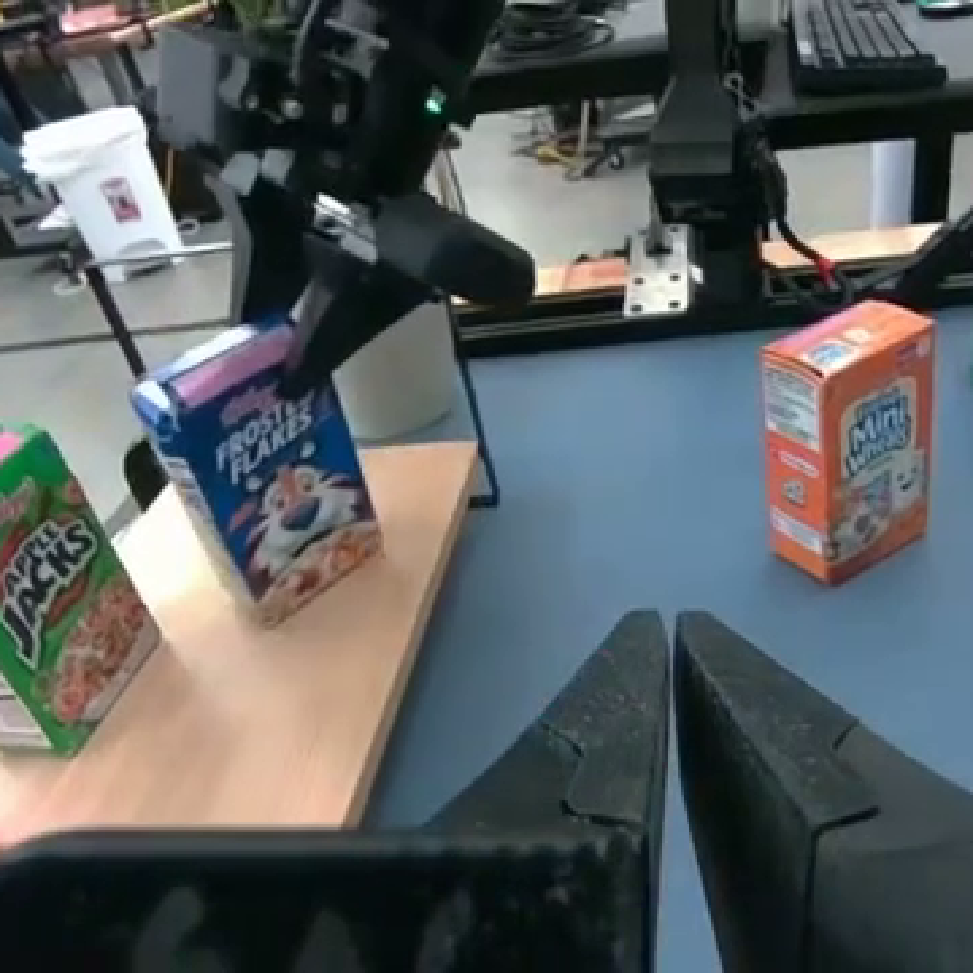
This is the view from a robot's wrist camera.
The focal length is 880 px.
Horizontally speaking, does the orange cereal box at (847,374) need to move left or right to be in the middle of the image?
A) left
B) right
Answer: A
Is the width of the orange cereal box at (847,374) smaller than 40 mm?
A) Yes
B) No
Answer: B
